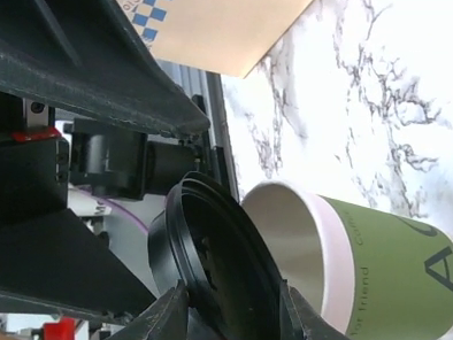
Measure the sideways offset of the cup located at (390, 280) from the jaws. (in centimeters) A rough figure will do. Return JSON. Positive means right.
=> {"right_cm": 6}
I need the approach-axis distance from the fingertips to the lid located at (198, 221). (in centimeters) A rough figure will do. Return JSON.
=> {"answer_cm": 4}
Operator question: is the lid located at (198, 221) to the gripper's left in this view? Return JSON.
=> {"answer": true}
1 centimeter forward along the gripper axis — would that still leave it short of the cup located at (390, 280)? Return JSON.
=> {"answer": true}
